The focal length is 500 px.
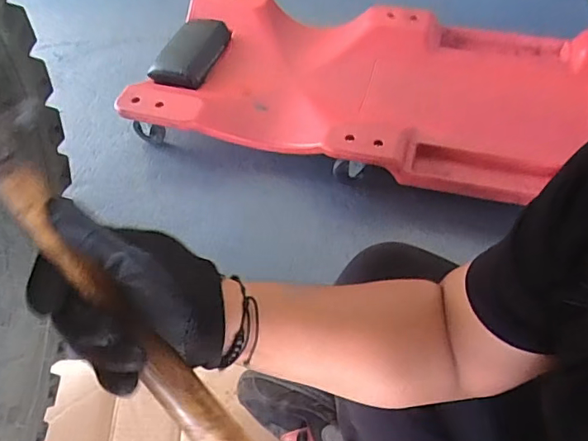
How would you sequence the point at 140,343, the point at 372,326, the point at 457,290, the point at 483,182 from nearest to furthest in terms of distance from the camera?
1. the point at 140,343
2. the point at 372,326
3. the point at 457,290
4. the point at 483,182

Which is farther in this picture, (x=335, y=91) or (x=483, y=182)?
(x=335, y=91)

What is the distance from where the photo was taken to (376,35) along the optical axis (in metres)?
1.091

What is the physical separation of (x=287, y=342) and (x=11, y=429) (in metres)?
0.265

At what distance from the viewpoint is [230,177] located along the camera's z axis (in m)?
1.009

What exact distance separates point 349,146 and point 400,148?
9.1cm

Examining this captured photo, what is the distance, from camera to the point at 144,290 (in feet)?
0.999

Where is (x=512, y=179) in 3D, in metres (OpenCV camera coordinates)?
(0.376, -0.070, 0.863)

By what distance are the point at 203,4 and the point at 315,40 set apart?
0.289m

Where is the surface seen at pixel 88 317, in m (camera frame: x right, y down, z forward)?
(-0.123, 0.058, 0.303)

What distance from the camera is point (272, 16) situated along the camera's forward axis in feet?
3.751

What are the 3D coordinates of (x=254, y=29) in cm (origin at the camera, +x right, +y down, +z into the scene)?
(-8.8, -43.0, 113.8)

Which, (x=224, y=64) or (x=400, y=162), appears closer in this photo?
(x=400, y=162)

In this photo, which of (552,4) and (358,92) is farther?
(552,4)

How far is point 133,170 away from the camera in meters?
1.026

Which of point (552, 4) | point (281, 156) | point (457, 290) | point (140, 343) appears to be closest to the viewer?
point (140, 343)

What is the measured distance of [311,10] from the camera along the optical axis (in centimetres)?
155.6

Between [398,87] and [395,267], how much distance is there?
57.8 centimetres

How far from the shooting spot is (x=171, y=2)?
4.859 ft

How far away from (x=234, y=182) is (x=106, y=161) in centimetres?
28.1

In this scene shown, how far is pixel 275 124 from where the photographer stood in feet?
3.259

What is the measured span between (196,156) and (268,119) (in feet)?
0.550

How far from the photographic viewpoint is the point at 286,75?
3.564 ft
